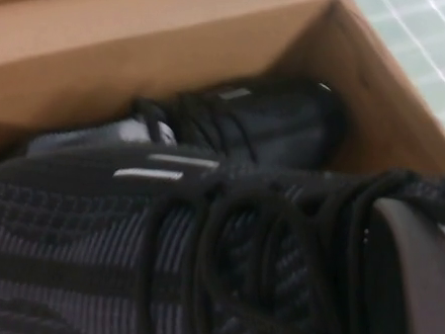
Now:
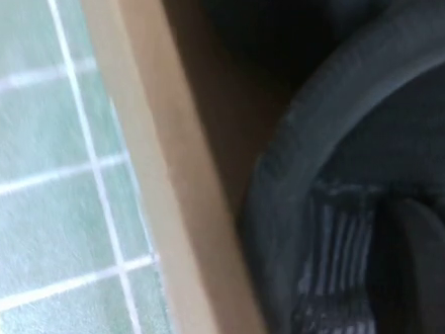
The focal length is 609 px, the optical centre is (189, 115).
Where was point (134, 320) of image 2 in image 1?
out of view
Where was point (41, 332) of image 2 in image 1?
out of view
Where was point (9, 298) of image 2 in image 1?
out of view
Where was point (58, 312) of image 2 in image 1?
out of view
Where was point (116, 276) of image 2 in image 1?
out of view
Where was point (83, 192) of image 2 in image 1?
out of view
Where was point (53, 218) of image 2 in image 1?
out of view
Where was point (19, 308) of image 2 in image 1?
out of view
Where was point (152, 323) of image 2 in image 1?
out of view
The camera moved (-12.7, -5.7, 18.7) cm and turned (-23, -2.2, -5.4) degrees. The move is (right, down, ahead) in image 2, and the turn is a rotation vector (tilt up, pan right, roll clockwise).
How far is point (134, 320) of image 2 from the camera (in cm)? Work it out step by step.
Match in image 1: out of view, so can't triangulate
Depth by eye ≈ 22.6 cm
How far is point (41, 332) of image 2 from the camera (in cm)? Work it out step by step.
Match in image 1: out of view, so can't triangulate
Depth by eye ≈ 22.2 cm
